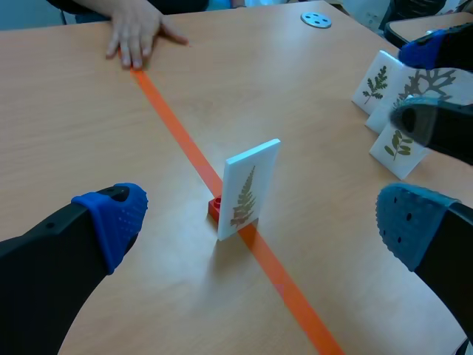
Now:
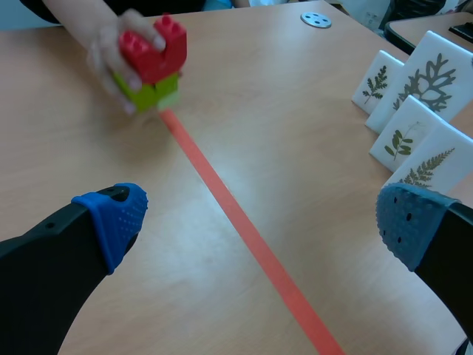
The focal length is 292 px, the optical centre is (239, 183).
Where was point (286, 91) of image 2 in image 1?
[286, 91]
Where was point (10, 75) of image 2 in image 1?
[11, 75]
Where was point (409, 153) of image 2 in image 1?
[408, 153]
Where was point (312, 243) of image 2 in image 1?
[312, 243]
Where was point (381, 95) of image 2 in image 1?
[381, 95]
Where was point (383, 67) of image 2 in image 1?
[383, 67]
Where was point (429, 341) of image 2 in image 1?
[429, 341]
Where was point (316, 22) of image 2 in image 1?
[316, 22]
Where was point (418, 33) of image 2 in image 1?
[419, 33]
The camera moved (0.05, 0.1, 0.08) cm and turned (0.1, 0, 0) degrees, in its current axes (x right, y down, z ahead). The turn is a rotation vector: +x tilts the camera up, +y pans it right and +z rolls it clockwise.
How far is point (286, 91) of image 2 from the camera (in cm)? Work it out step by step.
Same point in image 1: (286, 91)
Lens distortion: small
With the camera's turn undone = (286, 91) rotated by (-0.1, 0, 0) degrees = (286, 92)
Disparity in y = 92 - 91 = 1 px, too small to triangulate
Depth by eye ≈ 47.9 cm
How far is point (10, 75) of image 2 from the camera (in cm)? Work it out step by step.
Same point in image 1: (11, 75)
Lens distortion: small
With the camera's turn undone = (11, 75) rotated by (-0.1, 0, 0) degrees = (11, 76)
Disparity in x = 11 - 10 = 1 px, too small to triangulate
Depth by eye ≈ 39.9 cm
